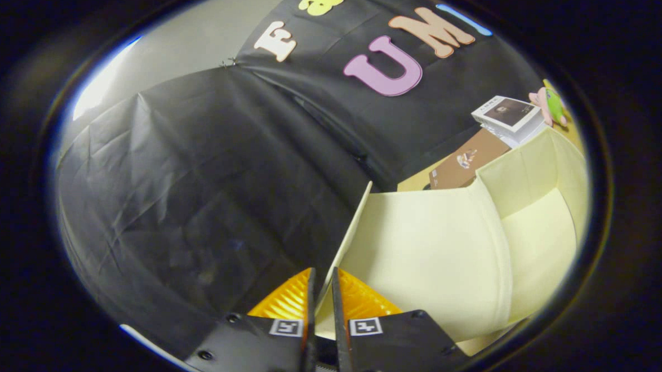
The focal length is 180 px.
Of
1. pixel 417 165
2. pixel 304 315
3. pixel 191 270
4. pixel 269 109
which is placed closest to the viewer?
pixel 304 315

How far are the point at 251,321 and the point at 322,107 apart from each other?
92.6 cm

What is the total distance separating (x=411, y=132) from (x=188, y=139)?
91.3 cm

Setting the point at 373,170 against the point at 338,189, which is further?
the point at 373,170

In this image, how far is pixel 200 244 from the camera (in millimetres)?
343

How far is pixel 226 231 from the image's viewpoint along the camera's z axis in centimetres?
40.2

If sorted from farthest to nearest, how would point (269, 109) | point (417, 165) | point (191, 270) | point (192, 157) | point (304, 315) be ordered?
point (417, 165) > point (269, 109) > point (192, 157) > point (191, 270) > point (304, 315)

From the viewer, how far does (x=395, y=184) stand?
899mm

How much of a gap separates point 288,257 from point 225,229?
195 millimetres

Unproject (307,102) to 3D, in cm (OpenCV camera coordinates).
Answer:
(-11.5, -48.3, 81.7)

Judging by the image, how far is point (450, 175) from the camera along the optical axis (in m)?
0.465

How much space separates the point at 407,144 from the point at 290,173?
0.586m

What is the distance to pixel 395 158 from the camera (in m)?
0.898

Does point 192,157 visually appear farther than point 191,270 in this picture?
Yes

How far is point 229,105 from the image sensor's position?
0.594m

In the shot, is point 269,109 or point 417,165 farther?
point 417,165

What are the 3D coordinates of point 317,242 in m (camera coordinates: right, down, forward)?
(-0.044, 0.203, 0.549)

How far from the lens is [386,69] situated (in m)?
0.630

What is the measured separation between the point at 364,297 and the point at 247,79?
1.059 meters

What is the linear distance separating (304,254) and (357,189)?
396mm

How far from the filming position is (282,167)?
61.2 centimetres

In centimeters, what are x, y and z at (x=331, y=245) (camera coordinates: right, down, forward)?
(0.1, 22.4, 57.0)

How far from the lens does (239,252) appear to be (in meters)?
0.393
